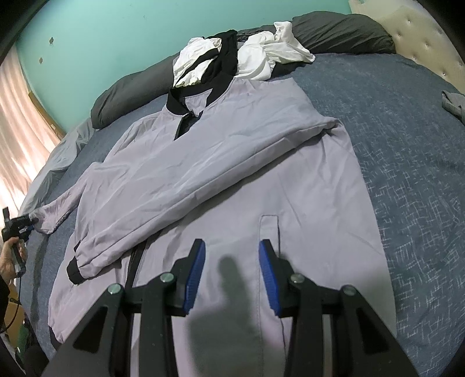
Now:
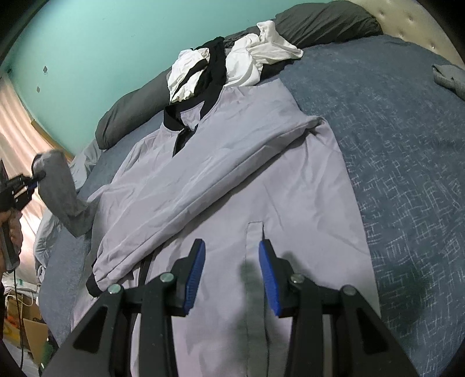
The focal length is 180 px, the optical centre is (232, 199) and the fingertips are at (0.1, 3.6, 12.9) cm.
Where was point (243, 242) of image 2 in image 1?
[256, 235]
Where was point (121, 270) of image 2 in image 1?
[108, 257]
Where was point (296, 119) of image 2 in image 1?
[315, 118]
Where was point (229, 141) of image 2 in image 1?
[241, 130]
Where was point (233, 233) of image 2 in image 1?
[244, 225]
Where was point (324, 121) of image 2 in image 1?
[340, 124]
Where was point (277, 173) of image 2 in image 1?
[292, 169]
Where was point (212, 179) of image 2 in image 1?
[224, 165]
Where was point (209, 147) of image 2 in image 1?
[216, 134]
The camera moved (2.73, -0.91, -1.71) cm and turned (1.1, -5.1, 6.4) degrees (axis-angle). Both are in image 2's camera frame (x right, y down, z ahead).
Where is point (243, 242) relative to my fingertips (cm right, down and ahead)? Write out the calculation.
Match in image 1: (256, 235)
Lens distortion: small
Corrected for the turn = (256, 235) rotated by (-1.1, 5.1, -6.4) degrees = (277, 235)
Shift in x = 277 - 243 = 34 px
Pixels from centre = 277 - 232 = 45 px
Depth = (focal length · move right - pixels from centre · move ahead) / shift = (180 · 2.73 - 45 · (-1.71)) / 34 = (491.4 - (-76.95)) / 34 = 568.35 / 34 = 16.7 cm
Right of the camera = (x - centre x) · depth / focal length = (243 - 232) · 16.7 / 180 = 1.0 cm
Down from the camera = (y - centre y) · depth / focal length = (242 - 199) · 16.7 / 180 = 4.0 cm
Offset = (right, down, depth) - fingertips = (1.0, 4.0, 16.7) - (0.1, 3.6, 12.9) = (0.9, 0.4, 3.8) cm
Between the fingers? no
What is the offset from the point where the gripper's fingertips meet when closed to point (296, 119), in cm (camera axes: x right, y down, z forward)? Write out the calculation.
Match in image 1: (315, 118)
Lens distortion: too large to triangulate
Estimated depth ≈ 20.4 cm
Right of the camera ≈ 8.3 cm
Down from the camera ≈ -10.3 cm
Offset = (right, down, depth) - fingertips = (8.3, -10.3, 20.4) - (0.1, 3.6, 12.9) = (8.2, -13.9, 7.5) cm
Between the fingers? no
